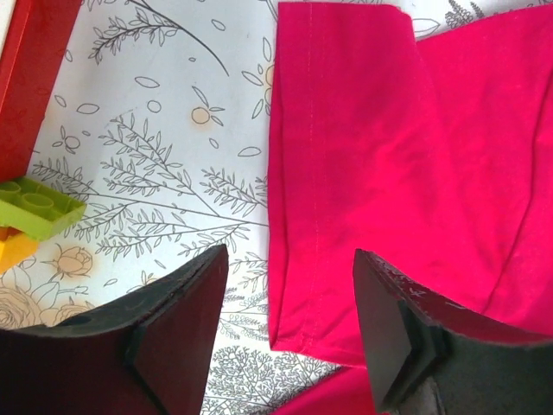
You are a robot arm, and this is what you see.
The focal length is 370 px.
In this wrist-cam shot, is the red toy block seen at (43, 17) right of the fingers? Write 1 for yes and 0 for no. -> 0
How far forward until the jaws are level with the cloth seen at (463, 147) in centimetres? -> Approximately 6.1 cm
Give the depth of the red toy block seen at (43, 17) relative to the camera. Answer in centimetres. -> Approximately 14.6 cm
